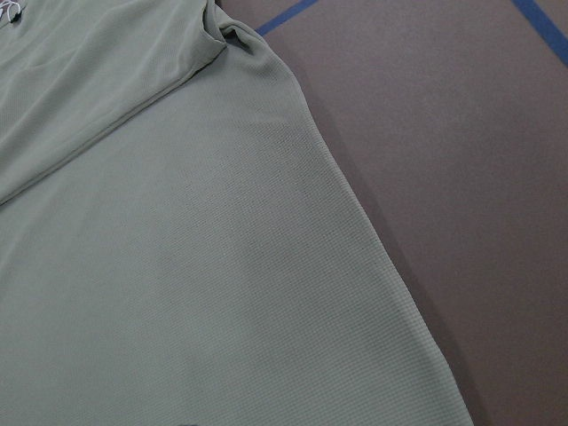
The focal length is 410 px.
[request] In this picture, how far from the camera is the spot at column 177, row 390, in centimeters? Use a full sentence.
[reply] The spot at column 177, row 390 sits 26.5 centimeters from the camera.
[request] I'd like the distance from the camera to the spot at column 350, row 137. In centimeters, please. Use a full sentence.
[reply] The z-distance from the camera to the spot at column 350, row 137 is 27.5 centimeters.
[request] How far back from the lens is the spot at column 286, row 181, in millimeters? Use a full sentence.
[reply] The estimated depth of the spot at column 286, row 181 from the camera is 281 millimeters.
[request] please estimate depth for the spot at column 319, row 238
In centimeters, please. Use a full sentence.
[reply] The spot at column 319, row 238 appears at a camera distance of 25.9 centimeters.
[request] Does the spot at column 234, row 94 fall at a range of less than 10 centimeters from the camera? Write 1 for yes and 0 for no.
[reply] 0
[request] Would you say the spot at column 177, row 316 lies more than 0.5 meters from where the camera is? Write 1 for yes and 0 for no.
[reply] 0
